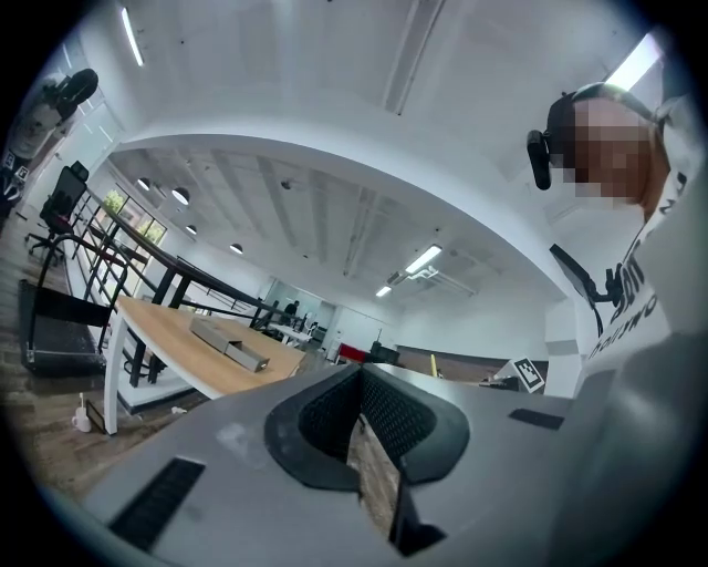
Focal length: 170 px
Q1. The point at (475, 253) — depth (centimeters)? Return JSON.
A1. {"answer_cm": 283.7}

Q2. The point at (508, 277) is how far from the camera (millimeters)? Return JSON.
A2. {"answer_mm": 2522}

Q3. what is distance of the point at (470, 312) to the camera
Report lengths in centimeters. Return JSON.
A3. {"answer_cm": 324.7}

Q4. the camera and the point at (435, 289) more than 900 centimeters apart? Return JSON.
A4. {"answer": false}

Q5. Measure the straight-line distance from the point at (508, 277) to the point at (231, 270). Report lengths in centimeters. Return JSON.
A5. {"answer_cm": 865.4}

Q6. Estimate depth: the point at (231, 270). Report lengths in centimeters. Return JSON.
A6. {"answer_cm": 586.9}

